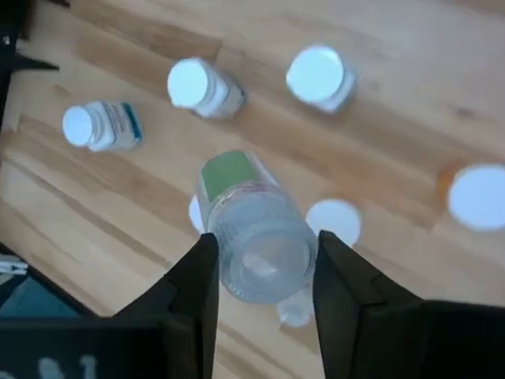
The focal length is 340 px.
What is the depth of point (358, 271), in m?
0.077
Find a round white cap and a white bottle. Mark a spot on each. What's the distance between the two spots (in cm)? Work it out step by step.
Round white cap: at (488, 187), depth ≈ 23.2 cm
White bottle: at (203, 91), depth ≈ 28.2 cm
Offset across the image ≈ 21.4 cm
Depth offset = 28.2 − 23.2 = 5.0 cm
Total distance = √(offset across the image² + depth offset²) = √(21.4² + 5.0²) = 22.0 cm
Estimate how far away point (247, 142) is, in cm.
36.3
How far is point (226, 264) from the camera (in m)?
0.099
